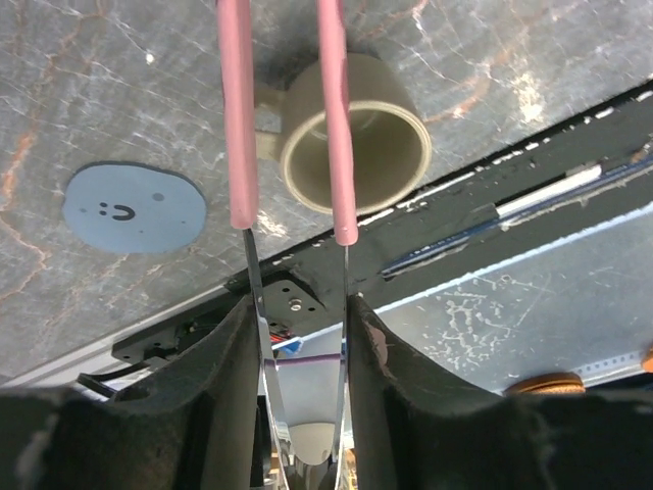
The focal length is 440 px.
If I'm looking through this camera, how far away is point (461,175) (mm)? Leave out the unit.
290

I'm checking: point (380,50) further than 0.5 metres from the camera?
no

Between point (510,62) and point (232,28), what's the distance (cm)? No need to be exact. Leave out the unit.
18

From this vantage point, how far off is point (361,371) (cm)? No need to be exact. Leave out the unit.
10

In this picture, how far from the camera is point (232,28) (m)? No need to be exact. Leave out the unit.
0.10

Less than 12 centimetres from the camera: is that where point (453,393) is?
yes

